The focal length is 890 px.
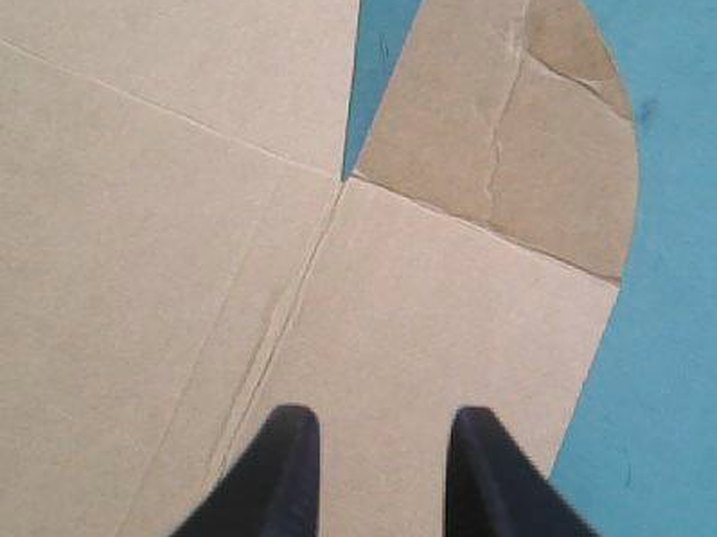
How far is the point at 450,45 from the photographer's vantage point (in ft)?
1.023

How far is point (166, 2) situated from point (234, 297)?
111 mm

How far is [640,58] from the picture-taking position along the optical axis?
0.306 meters

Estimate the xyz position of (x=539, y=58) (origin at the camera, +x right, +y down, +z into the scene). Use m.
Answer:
(0.064, -0.074, 0.309)

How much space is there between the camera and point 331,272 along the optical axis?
0.993 ft

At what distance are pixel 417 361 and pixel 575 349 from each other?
0.052 metres

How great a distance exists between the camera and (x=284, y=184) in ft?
1.009

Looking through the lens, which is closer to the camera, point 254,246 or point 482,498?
point 482,498

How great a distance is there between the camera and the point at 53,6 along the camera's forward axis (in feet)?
1.054

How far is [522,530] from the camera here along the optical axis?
0.288 feet

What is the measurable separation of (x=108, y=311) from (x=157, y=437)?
0.150 ft

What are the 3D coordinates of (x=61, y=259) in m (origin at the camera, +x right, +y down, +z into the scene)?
(-0.102, -0.003, 0.307)

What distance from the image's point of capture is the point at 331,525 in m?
0.291

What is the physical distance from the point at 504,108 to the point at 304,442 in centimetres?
22.2

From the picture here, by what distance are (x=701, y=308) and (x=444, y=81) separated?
0.116m

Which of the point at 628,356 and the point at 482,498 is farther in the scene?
the point at 628,356

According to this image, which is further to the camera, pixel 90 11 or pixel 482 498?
pixel 90 11

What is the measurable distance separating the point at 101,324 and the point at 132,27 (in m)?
0.107

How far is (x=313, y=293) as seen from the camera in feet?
0.991

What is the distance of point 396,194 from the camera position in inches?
12.02

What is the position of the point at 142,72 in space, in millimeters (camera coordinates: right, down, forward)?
(-77, -70, 316)
